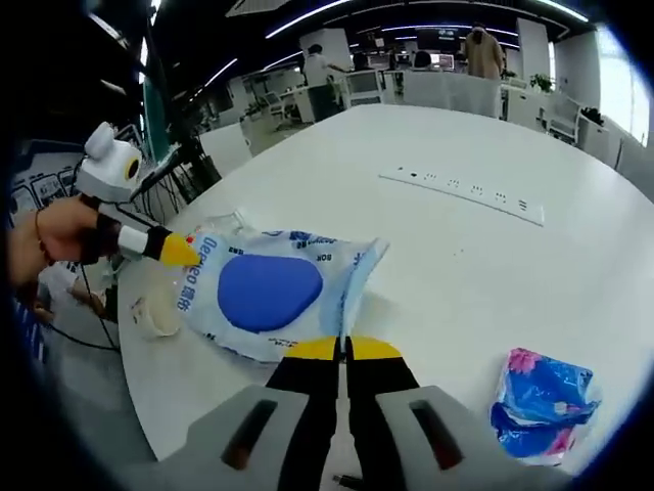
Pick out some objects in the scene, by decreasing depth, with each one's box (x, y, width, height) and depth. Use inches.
1. white office chair: [265, 92, 20, 28]; 154.9 in
2. white office chair: [344, 71, 39, 37]; 88.8 in
3. white office chair: [199, 123, 52, 54]; 66.6 in
4. white office chair: [404, 71, 47, 38]; 30.0 in
5. white office chair: [443, 73, 58, 46]; 25.4 in
6. white power strip: [379, 167, 166, 60]; 9.4 in

